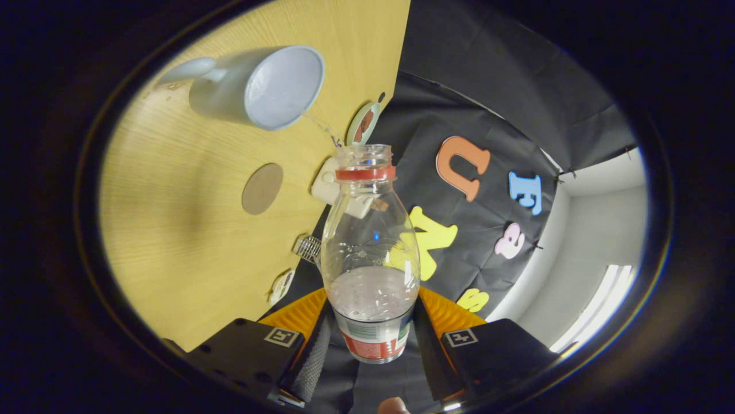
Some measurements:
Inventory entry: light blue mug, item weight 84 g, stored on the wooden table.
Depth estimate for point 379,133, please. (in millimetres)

Somewhere near 807 mm.

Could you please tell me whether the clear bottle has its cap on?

No, the clear bottle is open, with no cap on it.

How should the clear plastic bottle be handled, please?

Grip gently and avoid squeezing it

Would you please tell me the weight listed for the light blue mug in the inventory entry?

The listed weight of the light blue mug is 84 g.

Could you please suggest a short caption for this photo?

Robot gripper holding a plastic bottle

